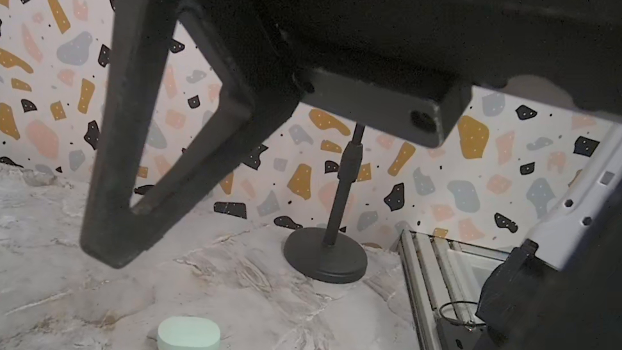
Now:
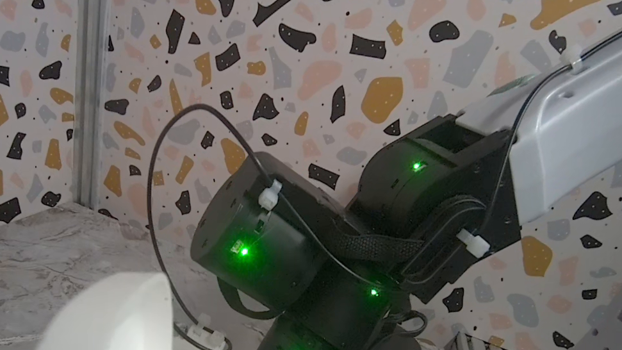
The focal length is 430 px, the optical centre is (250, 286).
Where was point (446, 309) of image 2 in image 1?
[389, 208]
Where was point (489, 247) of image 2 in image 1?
moved
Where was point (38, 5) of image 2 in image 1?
out of view
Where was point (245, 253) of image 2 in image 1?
moved
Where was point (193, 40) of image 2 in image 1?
out of view
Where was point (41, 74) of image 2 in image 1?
out of view
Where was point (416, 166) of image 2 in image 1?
moved
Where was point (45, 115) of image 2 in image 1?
out of view
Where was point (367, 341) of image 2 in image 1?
moved
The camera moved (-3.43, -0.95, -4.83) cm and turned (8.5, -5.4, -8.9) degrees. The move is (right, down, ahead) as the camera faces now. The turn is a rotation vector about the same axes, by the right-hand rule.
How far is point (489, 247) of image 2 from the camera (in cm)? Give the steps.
Match in image 1: it moved, so can't triangulate
Estimated depth ≈ 24.0 cm
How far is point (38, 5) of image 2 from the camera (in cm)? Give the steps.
Match in image 1: out of view, so can't triangulate
Estimated depth ≈ 62.2 cm
